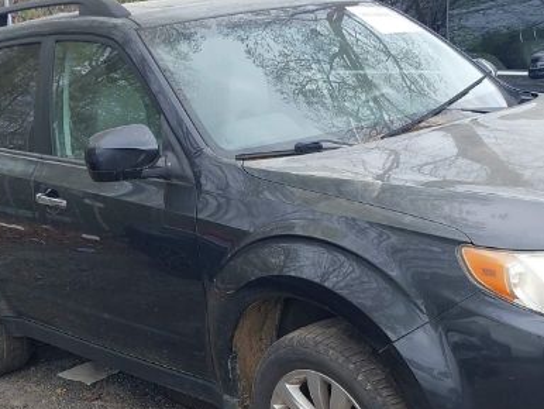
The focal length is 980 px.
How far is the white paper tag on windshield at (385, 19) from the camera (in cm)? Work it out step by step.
Edge pixels: (352, 6), (412, 33)
Physical size: about 30.5 cm
Size in pixels = sqrt((412 - 352)^2 + (33 - 6)^2) = 66 px
Depth = focal length * physical size / size in pixels = 980 * 30.5 / 66 = 452.9 cm
